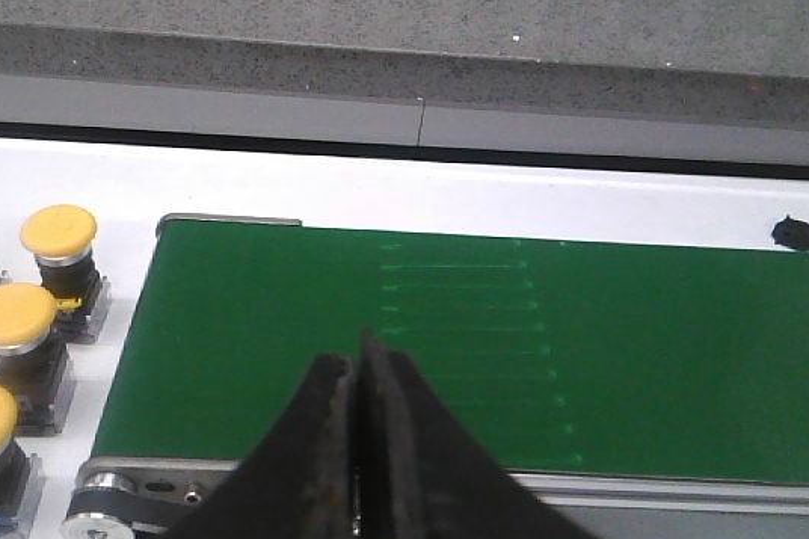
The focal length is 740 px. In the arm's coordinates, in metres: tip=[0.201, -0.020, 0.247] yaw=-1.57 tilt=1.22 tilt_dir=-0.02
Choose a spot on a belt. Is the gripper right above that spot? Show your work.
Belt: at (550, 340)
Spot straight below the gripper: below the picture
Offset right in the picture ≈ 0.111 m
Offset up in the picture ≈ 0.177 m
Picture right, in the arm's axes = (cos(yaw), sin(yaw)) = (cos(-1.57), sin(-1.57)) = (0.001, -1.000)
Picture up, in the arm's axes = (-sin(yaw), cos(yaw)) = (1.000, 0.001)
Move = offset right × picture right + offset up × picture up = 0.111 × (0.001, -1.000) + 0.177 × (1.000, 0.001) = (0.177, -0.111) m
Goal = tip + move = (0.201, -0.020) + (0.177, -0.111) = (0.378, -0.131) m
Distance to move = √(0.177² + (-0.111)²) = 0.209 m
Lined up (within 0.02 m)? 0.209 ≥ 0.02, so no
